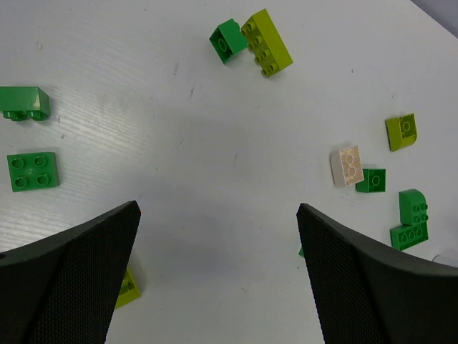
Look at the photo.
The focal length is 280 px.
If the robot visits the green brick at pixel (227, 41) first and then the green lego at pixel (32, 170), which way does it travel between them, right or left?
left
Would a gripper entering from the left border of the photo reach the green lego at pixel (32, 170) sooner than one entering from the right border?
yes
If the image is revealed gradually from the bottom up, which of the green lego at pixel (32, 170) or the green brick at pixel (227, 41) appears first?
the green lego
